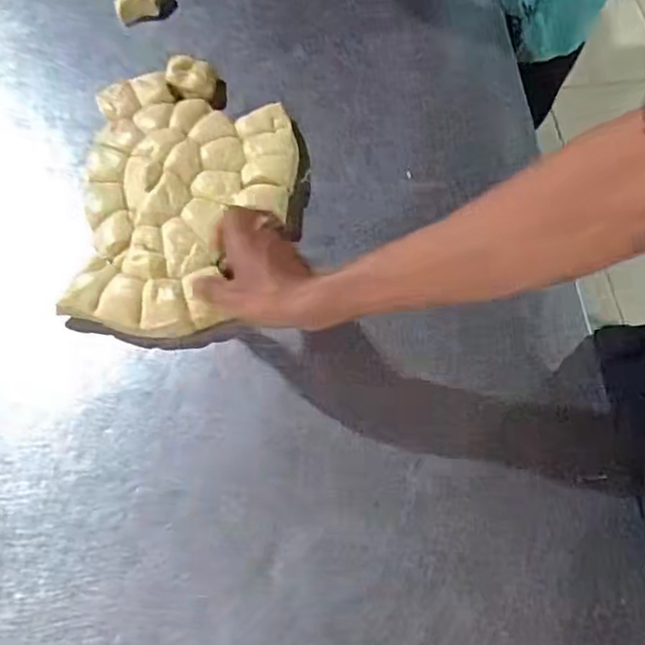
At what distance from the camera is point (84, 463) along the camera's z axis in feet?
1.84

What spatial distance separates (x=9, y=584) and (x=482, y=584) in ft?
1.20

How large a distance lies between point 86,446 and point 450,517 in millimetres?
311

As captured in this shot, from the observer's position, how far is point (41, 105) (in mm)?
727

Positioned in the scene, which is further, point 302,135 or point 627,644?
point 302,135

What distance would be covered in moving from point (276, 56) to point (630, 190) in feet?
1.76

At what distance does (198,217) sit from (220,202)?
1.02 inches

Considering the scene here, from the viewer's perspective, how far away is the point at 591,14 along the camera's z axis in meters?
0.87

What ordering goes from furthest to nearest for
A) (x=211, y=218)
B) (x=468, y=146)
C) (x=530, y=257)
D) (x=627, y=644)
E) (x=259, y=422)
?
1. (x=468, y=146)
2. (x=211, y=218)
3. (x=259, y=422)
4. (x=627, y=644)
5. (x=530, y=257)

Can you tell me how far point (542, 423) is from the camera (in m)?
0.56

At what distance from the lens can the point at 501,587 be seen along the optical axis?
1.628 ft

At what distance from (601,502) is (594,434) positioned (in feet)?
0.19

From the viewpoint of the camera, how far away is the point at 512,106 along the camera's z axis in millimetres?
794

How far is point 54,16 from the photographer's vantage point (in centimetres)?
79.9

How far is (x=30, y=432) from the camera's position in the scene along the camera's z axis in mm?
579

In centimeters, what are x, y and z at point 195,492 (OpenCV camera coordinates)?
(-10.4, 14.0, 54.8)

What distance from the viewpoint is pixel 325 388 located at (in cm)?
57.1

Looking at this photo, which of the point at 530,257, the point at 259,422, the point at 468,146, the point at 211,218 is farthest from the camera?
the point at 468,146

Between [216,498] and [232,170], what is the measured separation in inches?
13.07

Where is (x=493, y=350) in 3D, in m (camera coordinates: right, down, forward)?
(0.155, 0.025, 0.579)

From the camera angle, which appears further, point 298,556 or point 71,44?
point 71,44

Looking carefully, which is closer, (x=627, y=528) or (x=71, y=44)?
(x=627, y=528)

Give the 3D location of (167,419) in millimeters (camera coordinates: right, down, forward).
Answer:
(-133, 84, 572)
